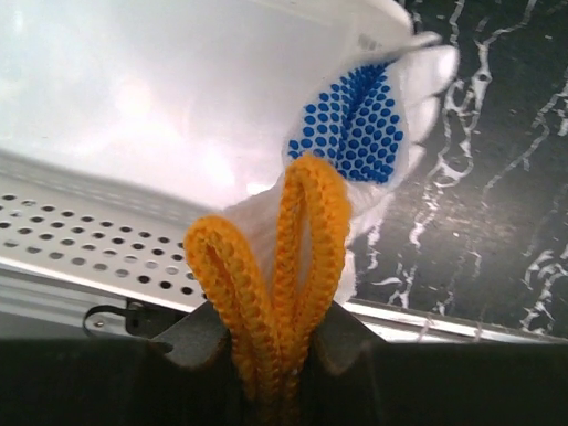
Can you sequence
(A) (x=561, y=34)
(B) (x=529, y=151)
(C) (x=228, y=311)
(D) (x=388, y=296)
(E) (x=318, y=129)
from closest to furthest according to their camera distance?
(C) (x=228, y=311)
(E) (x=318, y=129)
(A) (x=561, y=34)
(B) (x=529, y=151)
(D) (x=388, y=296)

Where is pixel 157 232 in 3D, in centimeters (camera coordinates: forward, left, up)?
(33.3, 9.7, -1.5)

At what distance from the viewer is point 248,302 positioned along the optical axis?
0.080 meters

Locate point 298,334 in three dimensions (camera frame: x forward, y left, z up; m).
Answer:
(0.085, -0.003, -0.024)

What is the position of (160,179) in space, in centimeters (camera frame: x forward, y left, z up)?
(32.9, 9.4, 2.6)

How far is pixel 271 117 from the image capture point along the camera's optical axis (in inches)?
11.86

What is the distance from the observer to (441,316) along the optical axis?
0.385 metres

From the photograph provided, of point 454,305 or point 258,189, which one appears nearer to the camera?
point 258,189

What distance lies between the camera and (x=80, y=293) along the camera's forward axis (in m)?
0.382

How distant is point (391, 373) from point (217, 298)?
53 millimetres

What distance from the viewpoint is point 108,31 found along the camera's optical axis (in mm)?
281

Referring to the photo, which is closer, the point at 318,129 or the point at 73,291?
the point at 318,129

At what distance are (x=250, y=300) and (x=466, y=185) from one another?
28.7 centimetres

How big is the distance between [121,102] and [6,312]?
0.245 meters

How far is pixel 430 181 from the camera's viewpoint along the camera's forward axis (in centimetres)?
32.6

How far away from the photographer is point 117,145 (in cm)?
31.7

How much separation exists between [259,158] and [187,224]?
82 mm

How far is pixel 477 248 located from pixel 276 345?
31.1cm

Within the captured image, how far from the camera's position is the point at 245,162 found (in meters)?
0.319

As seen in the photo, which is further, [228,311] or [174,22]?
[174,22]

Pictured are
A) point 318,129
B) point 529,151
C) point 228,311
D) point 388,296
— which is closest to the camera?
point 228,311

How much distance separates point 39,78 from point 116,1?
0.262ft

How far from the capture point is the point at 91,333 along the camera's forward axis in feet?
1.293
